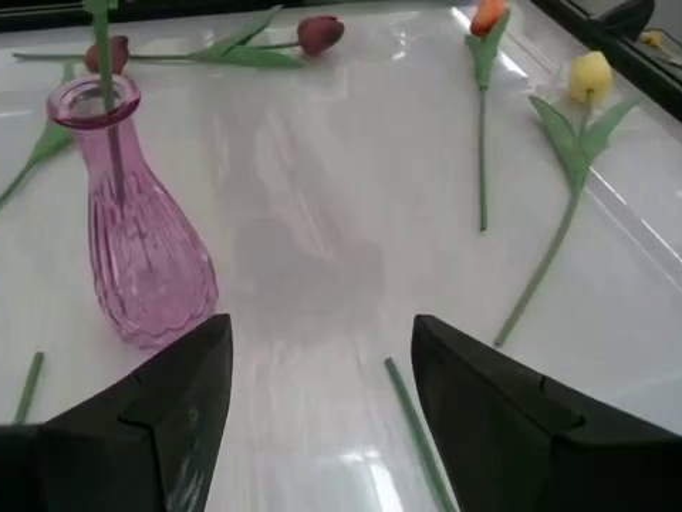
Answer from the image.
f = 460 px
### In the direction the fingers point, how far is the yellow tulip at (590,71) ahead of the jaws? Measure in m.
0.351 m

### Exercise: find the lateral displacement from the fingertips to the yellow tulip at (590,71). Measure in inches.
Right 10.6 in

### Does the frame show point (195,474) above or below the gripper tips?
Below

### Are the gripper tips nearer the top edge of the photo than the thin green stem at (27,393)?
Yes

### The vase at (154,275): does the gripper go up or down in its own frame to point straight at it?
Down

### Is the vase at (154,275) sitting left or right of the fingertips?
Left

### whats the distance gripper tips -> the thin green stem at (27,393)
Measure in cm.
21.7 cm

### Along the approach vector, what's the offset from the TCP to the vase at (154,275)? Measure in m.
0.121 m

